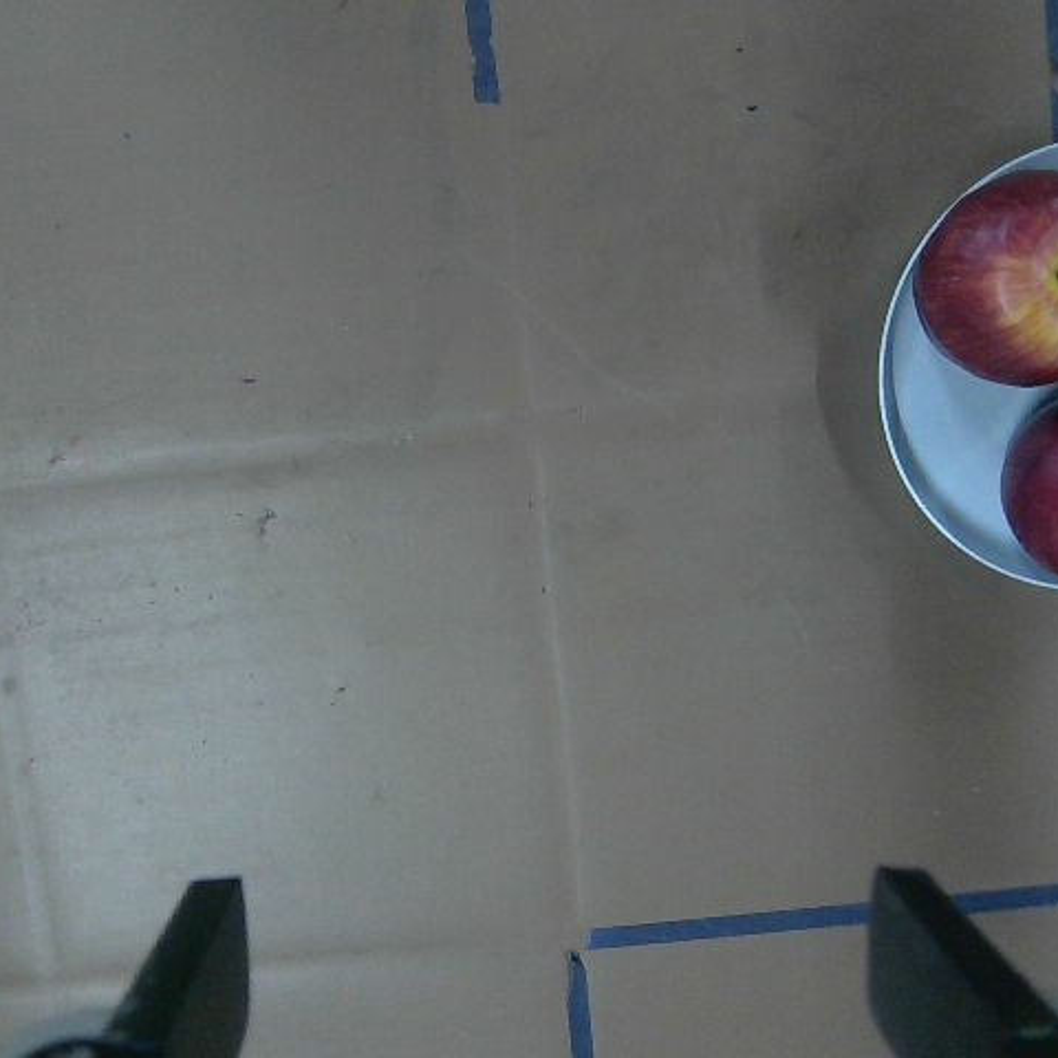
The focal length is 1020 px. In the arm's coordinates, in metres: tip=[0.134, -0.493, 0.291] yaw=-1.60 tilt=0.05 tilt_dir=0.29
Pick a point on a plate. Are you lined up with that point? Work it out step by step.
Plate: at (953, 419)
Going straight down, the gripper lands at: (520, 624)
Error right in the picture ≈ 0.185 m
Error up in the picture ≈ 0.084 m
Picture right, in the arm's axes = (cos(yaw), sin(yaw)) = (cos(-1.60), sin(-1.60)) = (-0.029, -1.000)
Picture up, in the arm's axes = (-sin(yaw), cos(yaw)) = (1.000, -0.029)
Move = error right · picture right + error up · picture up = 0.185 · (-0.029, -1.000) + 0.084 · (1.000, -0.029) = (0.079, -0.187) m
Target = tip + move = (0.134, -0.493) + (0.079, -0.187) = (0.213, -0.680) m
Distance to move = √(0.079² + (-0.187)²) = 0.203 m
Lined up (within 0.02 m)? 0.203 ≥ 0.02, so no
